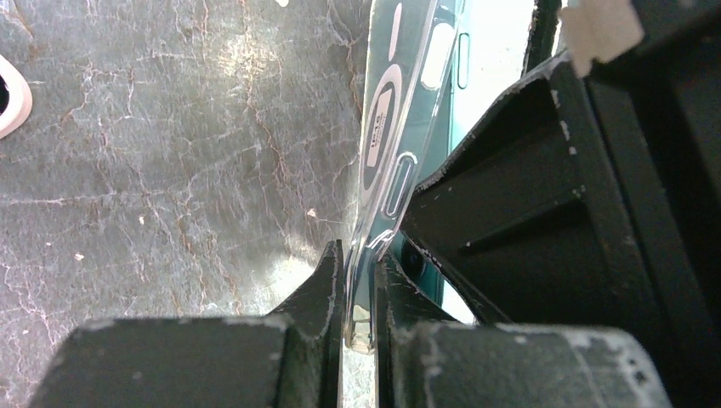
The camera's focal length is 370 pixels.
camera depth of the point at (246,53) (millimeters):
158
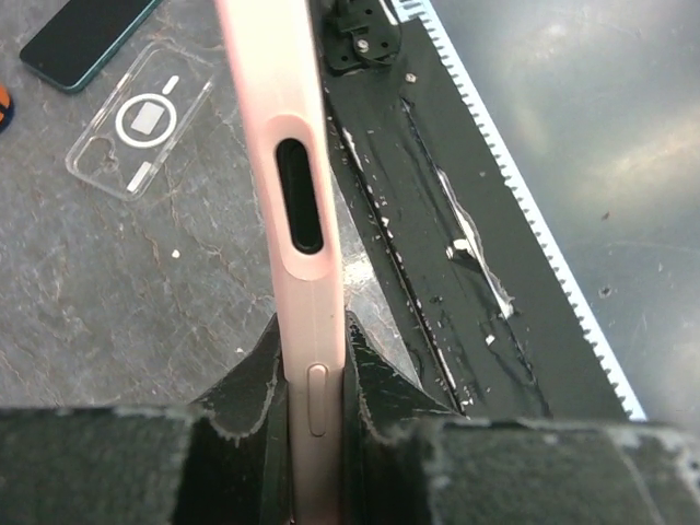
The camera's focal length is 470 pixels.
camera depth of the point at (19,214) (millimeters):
395
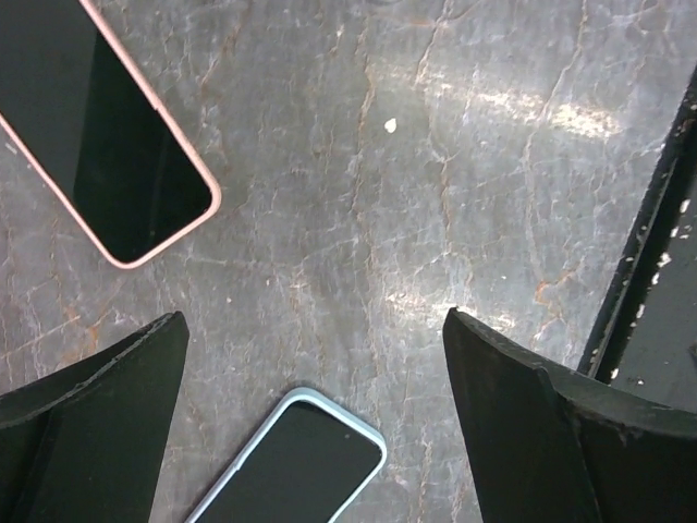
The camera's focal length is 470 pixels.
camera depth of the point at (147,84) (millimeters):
244
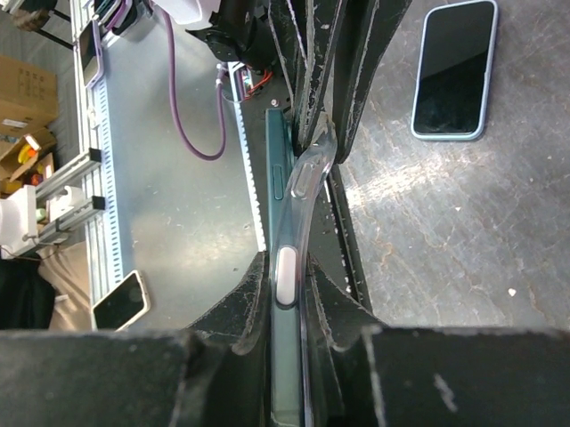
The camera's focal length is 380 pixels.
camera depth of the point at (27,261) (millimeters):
1018
